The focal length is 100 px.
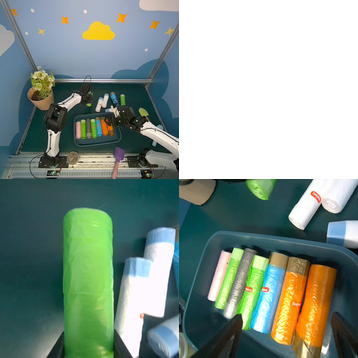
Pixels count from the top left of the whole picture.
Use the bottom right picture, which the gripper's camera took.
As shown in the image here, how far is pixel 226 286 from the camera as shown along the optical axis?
0.274 metres

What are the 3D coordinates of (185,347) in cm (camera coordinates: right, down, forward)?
(-20.2, 18.2, 28.9)

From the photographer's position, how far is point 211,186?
443 millimetres

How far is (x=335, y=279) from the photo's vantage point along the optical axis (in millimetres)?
184

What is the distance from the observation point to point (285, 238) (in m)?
0.174

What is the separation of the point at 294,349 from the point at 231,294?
169 millimetres

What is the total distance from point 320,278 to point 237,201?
0.375m

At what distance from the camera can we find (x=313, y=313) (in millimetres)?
162

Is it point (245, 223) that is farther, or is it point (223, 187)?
point (223, 187)

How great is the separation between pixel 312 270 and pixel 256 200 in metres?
0.286

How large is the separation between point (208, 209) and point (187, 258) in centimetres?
21.2

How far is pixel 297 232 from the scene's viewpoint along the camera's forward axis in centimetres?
24.1

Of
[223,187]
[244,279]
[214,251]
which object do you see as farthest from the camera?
[223,187]

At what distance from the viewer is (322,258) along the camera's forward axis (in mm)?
179

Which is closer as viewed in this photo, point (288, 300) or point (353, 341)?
point (353, 341)

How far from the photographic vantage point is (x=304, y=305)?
18.1 centimetres

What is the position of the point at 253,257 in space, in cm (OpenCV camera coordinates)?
(-3.5, -2.6, 24.6)

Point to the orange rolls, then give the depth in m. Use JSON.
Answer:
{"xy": [316, 300], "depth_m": 0.164}
